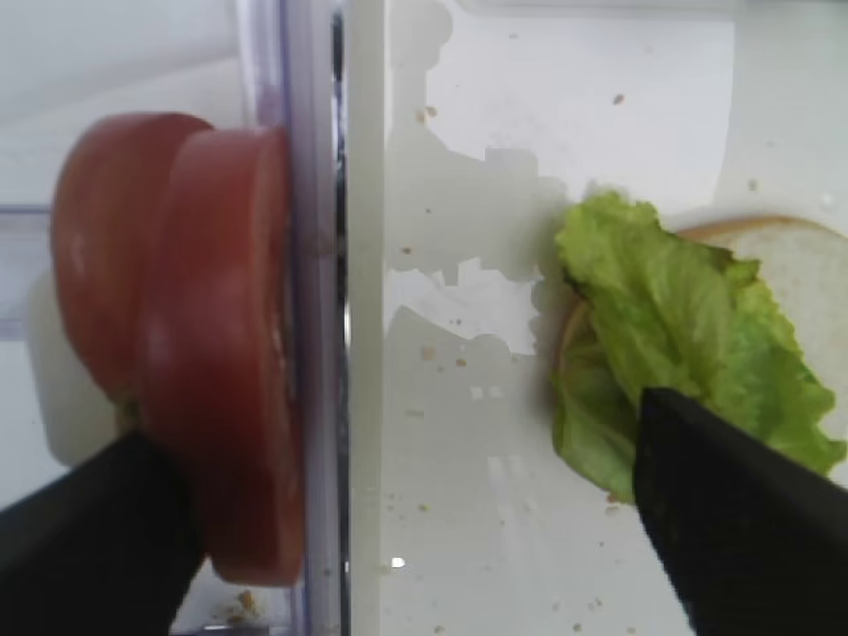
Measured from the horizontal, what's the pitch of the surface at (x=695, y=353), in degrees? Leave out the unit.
46
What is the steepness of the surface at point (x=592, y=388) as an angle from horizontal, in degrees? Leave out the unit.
41
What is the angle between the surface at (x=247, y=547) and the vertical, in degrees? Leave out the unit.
77
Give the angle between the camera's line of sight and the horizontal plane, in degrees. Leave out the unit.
67
